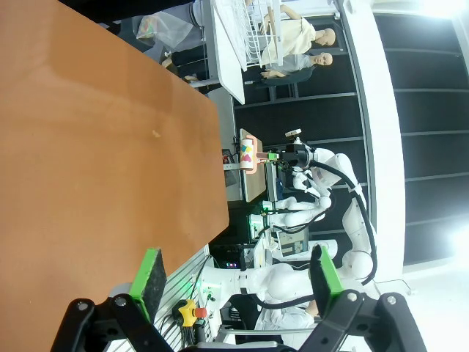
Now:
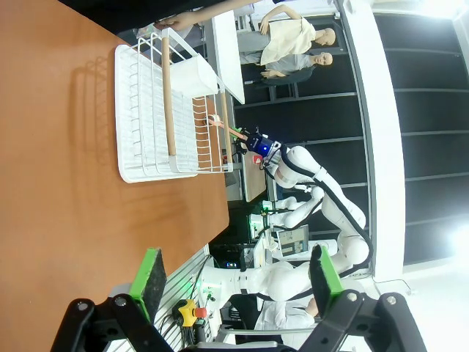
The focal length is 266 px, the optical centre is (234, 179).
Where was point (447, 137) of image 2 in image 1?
[447, 137]
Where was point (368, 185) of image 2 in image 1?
[368, 186]
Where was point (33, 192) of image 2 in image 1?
[33, 192]
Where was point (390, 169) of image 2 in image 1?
[390, 169]
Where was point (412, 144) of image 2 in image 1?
[413, 145]
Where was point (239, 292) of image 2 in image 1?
[239, 292]
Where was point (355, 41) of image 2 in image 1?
[354, 41]
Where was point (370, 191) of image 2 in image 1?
[370, 191]
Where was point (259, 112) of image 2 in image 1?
[259, 112]
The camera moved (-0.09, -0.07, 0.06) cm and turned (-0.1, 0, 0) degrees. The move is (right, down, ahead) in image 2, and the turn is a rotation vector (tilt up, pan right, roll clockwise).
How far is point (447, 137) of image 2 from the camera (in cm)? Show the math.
In image 1: (447, 137)
Lens distortion: too large to triangulate
Depth by eye ≈ 289.4 cm
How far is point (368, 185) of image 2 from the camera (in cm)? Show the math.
In image 1: (368, 186)
Lens distortion: too large to triangulate
Depth by eye ≈ 325.1 cm
